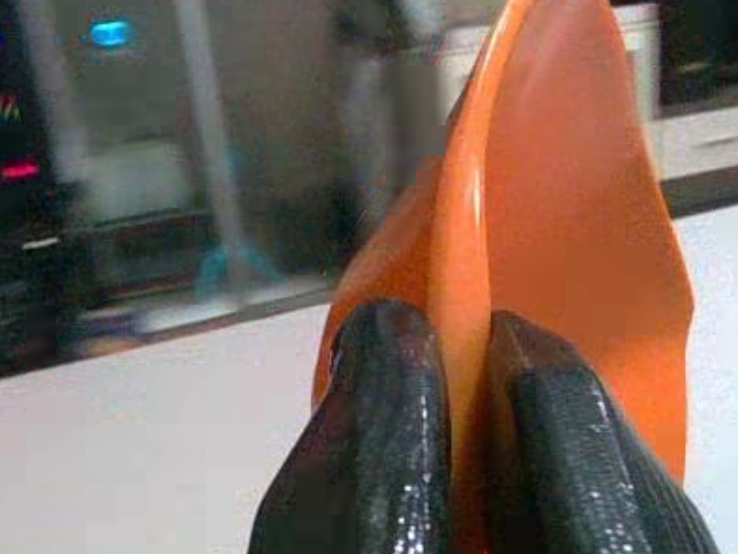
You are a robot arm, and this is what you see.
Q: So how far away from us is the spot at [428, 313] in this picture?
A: 8.8 cm
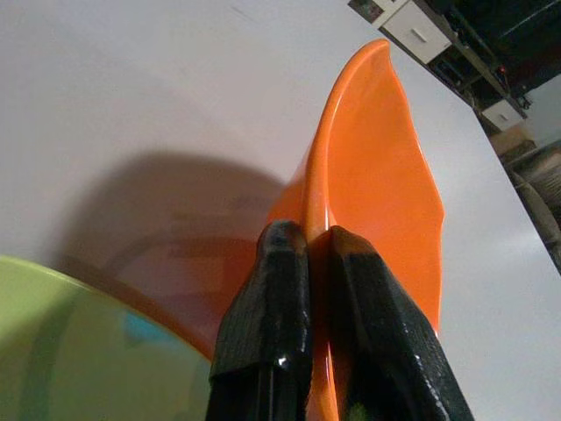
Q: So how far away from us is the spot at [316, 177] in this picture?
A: 9.6 cm
